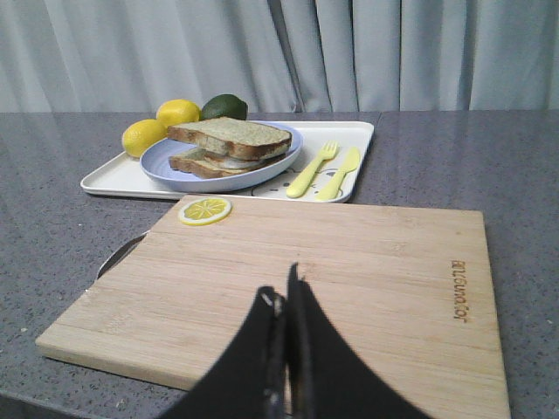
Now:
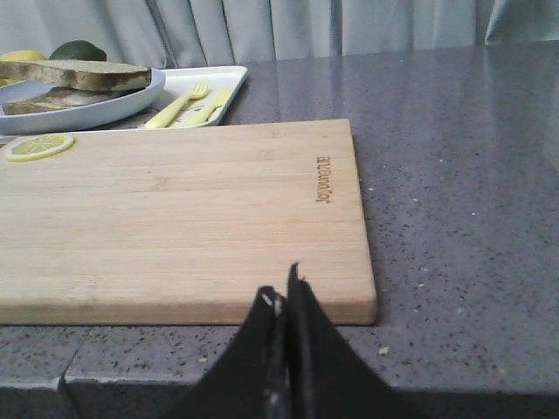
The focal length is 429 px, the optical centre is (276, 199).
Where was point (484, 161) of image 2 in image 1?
out of view
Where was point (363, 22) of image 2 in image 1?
[496, 79]
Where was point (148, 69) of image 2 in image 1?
[290, 135]
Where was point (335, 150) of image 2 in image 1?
[470, 253]
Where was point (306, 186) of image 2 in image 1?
[443, 296]
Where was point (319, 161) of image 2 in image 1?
[454, 265]
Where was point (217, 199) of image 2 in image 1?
[362, 299]
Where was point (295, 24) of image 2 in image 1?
[424, 79]
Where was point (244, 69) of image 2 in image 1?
[372, 126]
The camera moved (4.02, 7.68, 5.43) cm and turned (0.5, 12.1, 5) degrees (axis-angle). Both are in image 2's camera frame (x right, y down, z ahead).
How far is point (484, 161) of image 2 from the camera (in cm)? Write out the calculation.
In image 1: out of view, so can't triangulate
Depth by eye ≈ 33.7 cm
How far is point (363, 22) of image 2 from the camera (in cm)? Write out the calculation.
In image 1: (496, 79)
Lens distortion: small
Without the rotation = (496, 79) rotated by (-0.5, -12.1, -5) degrees = (381, 79)
Disparity in y = 79 - 22 = 57 px
Pixels from centre = 79 - 199 = -120 px
Depth = (focal length × move down - pixels from centre × move ahead) / disparity = (429 × 7.68 - (-120) × 5.43) / 57 = (3294.72 - (-651.6)) / 57 = 3946.32 / 57 = 69.2 cm
